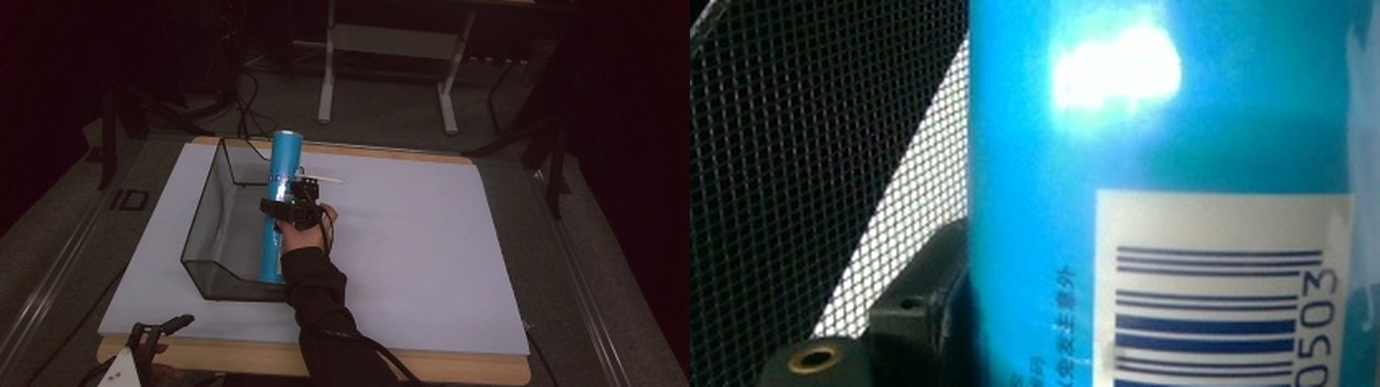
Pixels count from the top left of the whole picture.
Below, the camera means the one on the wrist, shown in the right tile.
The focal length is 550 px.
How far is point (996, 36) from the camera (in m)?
0.060
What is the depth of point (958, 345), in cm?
7.3
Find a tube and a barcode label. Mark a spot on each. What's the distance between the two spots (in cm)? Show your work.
Tube: at (1166, 154), depth ≈ 5.3 cm
Barcode label: at (1217, 355), depth ≈ 5.7 cm
Difference in the image plane ≈ 2.1 cm
Depth difference = 5.7 − 5.3 = 0.4 cm
Total distance = √(difference in the image plane² + depth difference²) = √(2.1² + 0.4²) = 2.1 cm
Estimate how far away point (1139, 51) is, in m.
0.052
